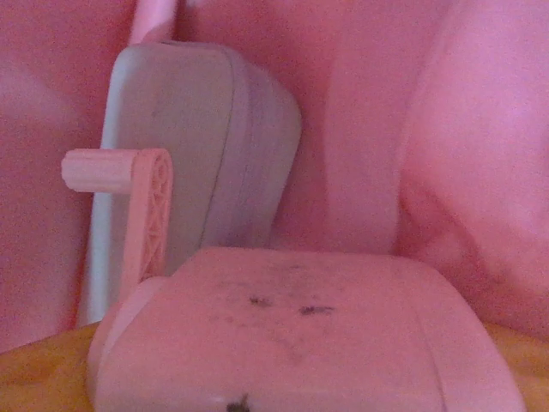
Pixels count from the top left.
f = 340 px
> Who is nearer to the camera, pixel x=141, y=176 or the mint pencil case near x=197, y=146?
Pixel x=141, y=176.
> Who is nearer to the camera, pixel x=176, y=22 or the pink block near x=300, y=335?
The pink block near x=300, y=335.
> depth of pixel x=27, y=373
It's roughly 6.2 cm from the lens.
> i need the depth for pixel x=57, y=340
Maybe 7.2 cm.
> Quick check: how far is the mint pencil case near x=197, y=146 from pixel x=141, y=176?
Straight line: 2.5 cm.
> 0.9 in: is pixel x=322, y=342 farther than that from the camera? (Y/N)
Y
